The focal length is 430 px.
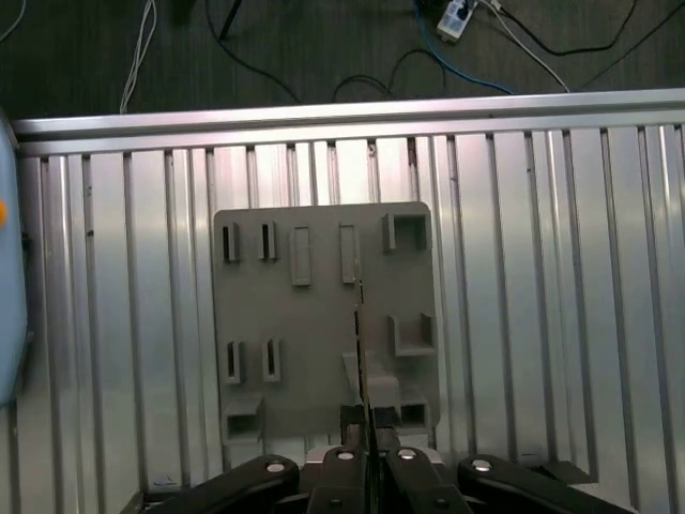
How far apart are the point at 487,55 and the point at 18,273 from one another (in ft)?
4.42

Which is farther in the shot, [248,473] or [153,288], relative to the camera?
[153,288]

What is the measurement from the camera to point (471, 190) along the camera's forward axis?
420 millimetres

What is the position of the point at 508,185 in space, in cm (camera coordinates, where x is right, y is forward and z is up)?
(16.8, 42.2, 7.7)

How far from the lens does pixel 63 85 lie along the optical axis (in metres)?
1.25

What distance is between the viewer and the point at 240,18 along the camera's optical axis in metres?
1.26

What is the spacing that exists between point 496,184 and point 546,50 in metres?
1.17

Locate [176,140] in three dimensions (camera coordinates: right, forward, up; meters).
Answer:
(-0.160, 0.411, 0.119)

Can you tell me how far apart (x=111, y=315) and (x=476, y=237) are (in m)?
0.36

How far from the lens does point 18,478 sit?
39.4 cm

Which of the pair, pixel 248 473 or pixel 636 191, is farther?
pixel 636 191

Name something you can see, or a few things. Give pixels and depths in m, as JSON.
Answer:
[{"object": "grey fixture plate", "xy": [310, 343], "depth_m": 0.401}]

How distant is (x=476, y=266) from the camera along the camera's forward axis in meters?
0.42

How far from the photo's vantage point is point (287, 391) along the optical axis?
0.40 m

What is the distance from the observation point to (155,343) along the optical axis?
1.320 feet

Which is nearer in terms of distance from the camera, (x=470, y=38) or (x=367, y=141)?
(x=367, y=141)

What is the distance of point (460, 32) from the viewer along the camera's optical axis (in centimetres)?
126.4

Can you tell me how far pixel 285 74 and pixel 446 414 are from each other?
1.14 meters
